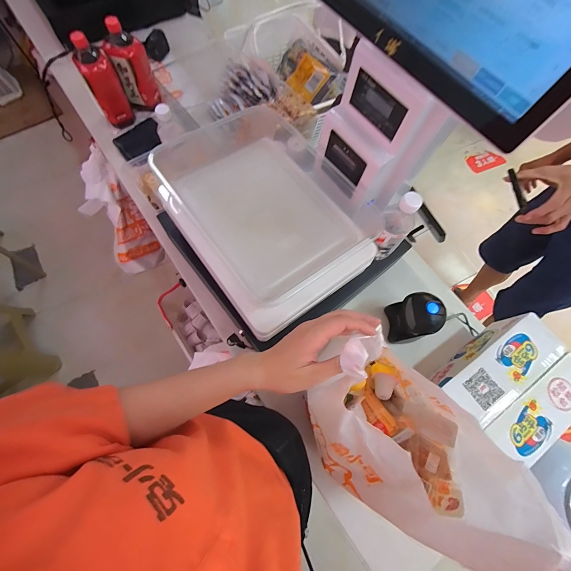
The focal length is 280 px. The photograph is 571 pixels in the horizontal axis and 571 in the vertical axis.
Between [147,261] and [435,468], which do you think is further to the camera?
[147,261]

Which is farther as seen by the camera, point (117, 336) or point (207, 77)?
point (117, 336)

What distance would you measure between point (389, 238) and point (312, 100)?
2.061 feet

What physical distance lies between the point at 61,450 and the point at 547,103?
50.5cm

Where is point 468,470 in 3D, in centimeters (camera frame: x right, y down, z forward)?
(26.8, 27.2, 41.7)

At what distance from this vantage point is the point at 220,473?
0.932 feet

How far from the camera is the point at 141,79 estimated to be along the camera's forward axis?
28.27 inches

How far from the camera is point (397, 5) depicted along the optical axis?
0.315 metres

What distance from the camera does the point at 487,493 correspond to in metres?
0.389

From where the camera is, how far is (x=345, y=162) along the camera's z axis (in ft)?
1.637

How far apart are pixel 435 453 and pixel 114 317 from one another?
1.412 metres

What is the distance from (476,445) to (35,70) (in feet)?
7.912

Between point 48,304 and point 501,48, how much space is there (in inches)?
69.50

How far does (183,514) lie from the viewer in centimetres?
20.8

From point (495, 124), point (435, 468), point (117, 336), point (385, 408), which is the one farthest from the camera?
point (117, 336)

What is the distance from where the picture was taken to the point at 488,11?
0.865 feet

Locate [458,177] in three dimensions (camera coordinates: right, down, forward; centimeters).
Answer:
(105.5, -65.9, 173.8)

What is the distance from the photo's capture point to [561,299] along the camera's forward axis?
86.9 centimetres

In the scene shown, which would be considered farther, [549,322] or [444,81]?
[549,322]

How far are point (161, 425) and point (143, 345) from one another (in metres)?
1.297

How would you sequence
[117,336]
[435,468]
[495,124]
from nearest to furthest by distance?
[495,124] < [435,468] < [117,336]

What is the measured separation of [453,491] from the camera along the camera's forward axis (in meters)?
0.433

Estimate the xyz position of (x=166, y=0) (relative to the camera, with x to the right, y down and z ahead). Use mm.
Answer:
(-361, -865, 861)
